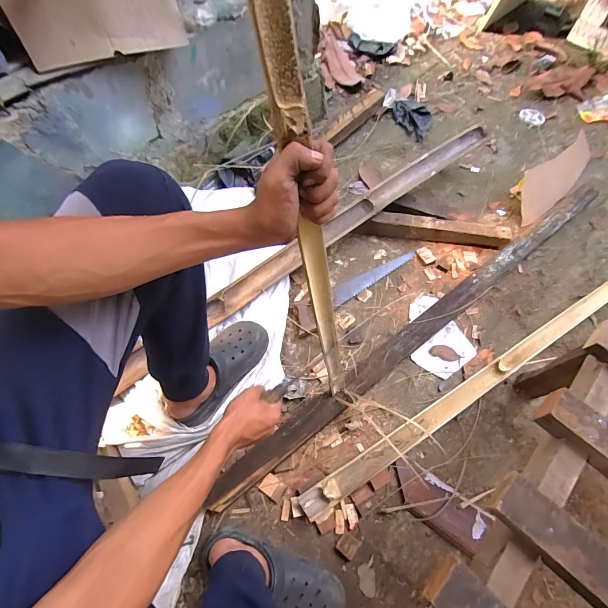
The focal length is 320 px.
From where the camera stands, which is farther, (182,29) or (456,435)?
(182,29)

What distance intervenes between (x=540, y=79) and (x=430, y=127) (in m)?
0.626

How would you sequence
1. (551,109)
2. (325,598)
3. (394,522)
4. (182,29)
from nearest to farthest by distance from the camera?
(325,598), (394,522), (182,29), (551,109)

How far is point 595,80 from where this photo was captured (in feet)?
4.557

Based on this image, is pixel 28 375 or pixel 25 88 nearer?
pixel 28 375

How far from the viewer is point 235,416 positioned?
0.475 m

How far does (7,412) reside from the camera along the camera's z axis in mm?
356

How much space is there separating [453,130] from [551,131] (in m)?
0.389

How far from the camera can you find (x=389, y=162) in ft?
3.978

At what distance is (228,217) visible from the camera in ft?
1.107

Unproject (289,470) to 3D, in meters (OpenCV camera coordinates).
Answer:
(-0.029, 0.368, 0.693)

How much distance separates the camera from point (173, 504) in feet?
1.162

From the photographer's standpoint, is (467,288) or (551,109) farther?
(551,109)

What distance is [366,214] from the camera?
94.6 centimetres

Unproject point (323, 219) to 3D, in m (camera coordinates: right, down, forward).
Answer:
(0.023, -0.091, 0.365)

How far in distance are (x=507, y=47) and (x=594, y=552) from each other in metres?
2.008

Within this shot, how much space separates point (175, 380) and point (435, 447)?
0.571 m

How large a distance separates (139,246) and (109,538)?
0.950ft

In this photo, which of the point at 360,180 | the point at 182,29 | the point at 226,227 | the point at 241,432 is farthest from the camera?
the point at 360,180

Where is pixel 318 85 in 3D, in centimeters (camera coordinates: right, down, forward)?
(5.8, -77.4, 121.5)

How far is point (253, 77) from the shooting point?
1064 mm

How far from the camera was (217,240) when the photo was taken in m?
0.346

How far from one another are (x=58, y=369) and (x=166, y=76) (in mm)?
836
